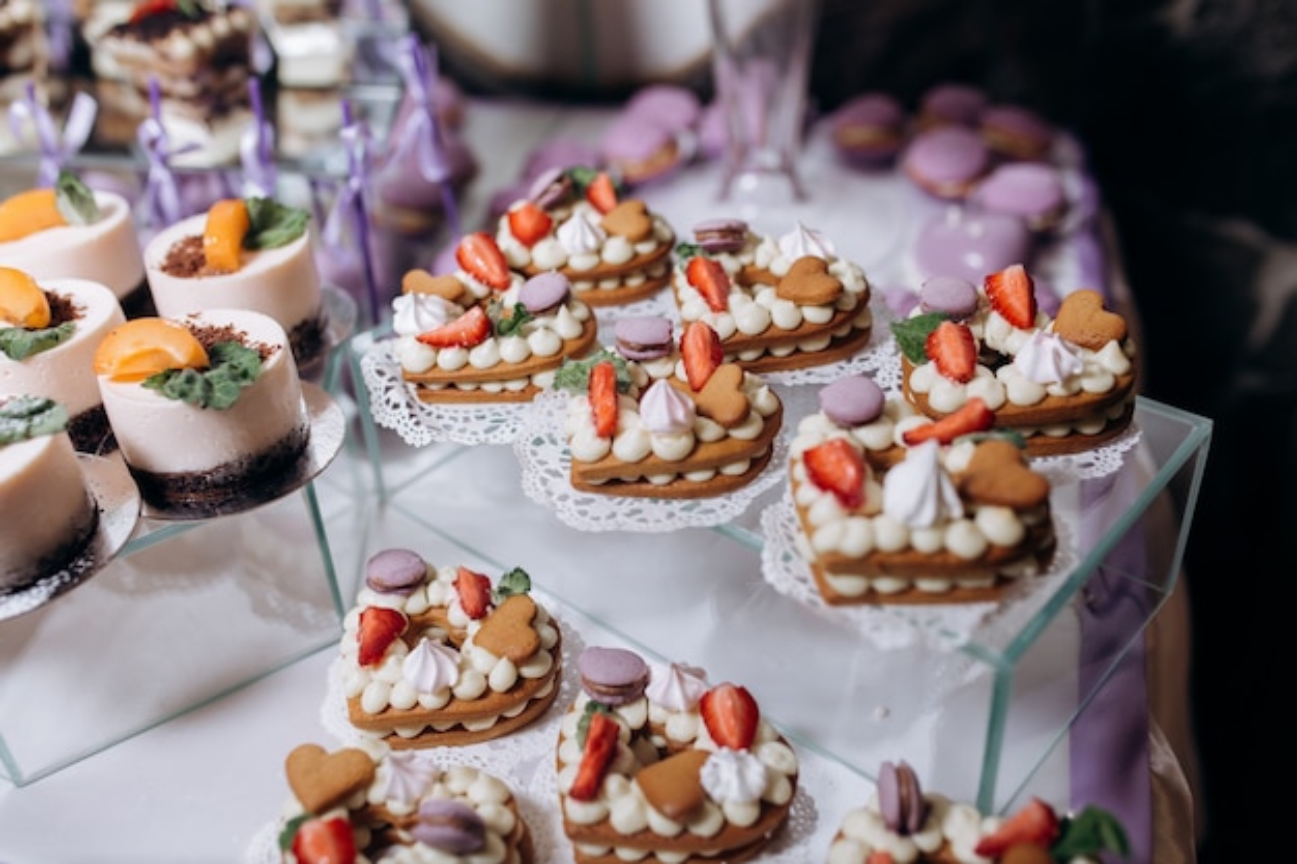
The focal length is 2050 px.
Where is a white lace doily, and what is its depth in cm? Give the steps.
Position in the image: (906, 618)
Edges: (761, 568), (1039, 610)
Apparent size = √((1039 - 761)² + (610 - 568)²) = 281 px
True size ≈ 8.3 cm
Distance = focal length × true size / apparent size = 2050 × 8.3 / 281 = 60.6 cm
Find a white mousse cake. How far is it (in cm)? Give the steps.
Position in the image: (202, 402)
Edges: (98, 376), (309, 429)
Apparent size = √((309 - 98)² + (429 - 376)²) = 218 px
True size ≈ 7.2 cm
Distance = focal length × true size / apparent size = 2050 × 7.2 / 218 = 67.7 cm
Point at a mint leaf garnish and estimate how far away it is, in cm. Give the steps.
Position in the image: (212, 378)
Edges: (146, 386), (260, 363)
Apparent size = √((260 - 146)² + (386 - 363)²) = 116 px
True size ≈ 3.8 cm
Distance = focal length × true size / apparent size = 2050 × 3.8 / 116 = 67.2 cm
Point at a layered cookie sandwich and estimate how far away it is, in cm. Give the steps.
Position in the image: (918, 519)
Edges: (794, 506), (1053, 529)
Apparent size = √((1053 - 794)² + (529 - 506)²) = 260 px
True size ≈ 7.7 cm
Distance = focal length × true size / apparent size = 2050 × 7.7 / 260 = 60.7 cm
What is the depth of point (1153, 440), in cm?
68.2
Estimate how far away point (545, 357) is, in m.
0.71
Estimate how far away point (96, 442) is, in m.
0.72
